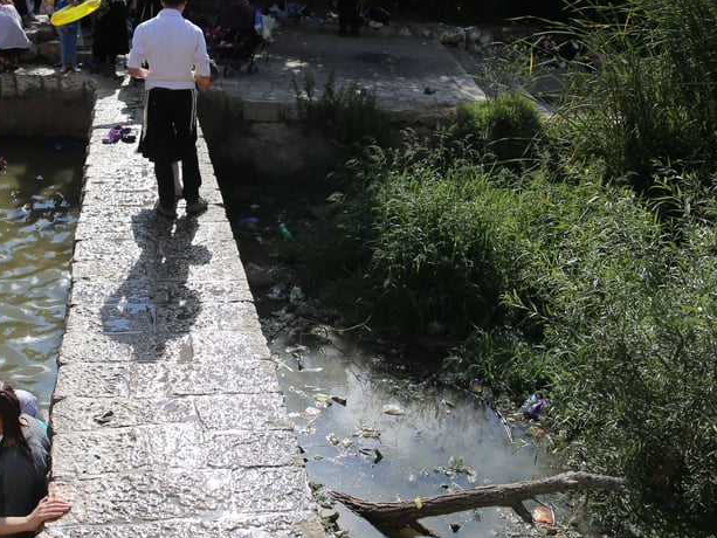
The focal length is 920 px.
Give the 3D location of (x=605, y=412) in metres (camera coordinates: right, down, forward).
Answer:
(1.39, 0.81, 5.55)

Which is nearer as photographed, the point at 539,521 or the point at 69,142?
the point at 539,521

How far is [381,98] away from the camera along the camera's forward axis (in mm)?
10930

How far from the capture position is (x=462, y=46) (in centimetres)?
1431

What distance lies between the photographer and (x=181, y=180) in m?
7.37

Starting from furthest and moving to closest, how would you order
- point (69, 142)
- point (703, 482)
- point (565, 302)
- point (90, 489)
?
1. point (69, 142)
2. point (565, 302)
3. point (703, 482)
4. point (90, 489)

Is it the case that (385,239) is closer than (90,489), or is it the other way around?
(90,489)

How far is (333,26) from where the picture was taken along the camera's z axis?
48.2ft

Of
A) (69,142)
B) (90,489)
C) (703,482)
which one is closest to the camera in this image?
(90,489)

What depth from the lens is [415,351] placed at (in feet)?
24.8

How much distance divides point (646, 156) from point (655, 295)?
314cm

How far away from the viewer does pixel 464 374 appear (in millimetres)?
7094

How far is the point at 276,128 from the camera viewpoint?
10463mm

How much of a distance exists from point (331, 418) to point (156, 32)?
9.94ft

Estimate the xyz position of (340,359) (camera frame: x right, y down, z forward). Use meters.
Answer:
(-0.15, 0.71, 7.37)

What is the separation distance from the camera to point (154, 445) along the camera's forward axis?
4536 mm

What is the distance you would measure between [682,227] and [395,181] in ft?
9.24

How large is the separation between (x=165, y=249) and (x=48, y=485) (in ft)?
8.69

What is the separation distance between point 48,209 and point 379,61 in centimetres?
556

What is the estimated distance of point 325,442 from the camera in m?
6.34

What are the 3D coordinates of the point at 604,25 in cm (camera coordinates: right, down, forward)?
(239, -240, 926)

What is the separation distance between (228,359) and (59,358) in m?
0.97

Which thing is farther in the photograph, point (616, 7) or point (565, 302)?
point (616, 7)
